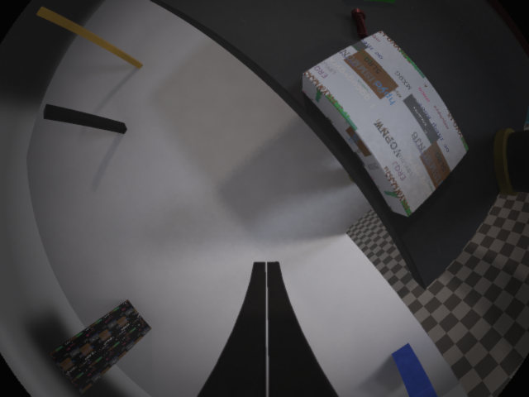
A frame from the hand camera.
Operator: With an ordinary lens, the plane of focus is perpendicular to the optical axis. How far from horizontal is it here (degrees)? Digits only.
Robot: 11
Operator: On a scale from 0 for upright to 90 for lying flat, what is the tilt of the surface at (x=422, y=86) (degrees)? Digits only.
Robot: 90
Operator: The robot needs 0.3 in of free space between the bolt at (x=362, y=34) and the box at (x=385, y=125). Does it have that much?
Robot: Yes
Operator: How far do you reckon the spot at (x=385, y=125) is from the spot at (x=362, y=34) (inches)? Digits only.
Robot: 4.2
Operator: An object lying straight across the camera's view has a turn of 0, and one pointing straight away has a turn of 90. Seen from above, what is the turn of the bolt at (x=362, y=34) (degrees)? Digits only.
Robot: 85
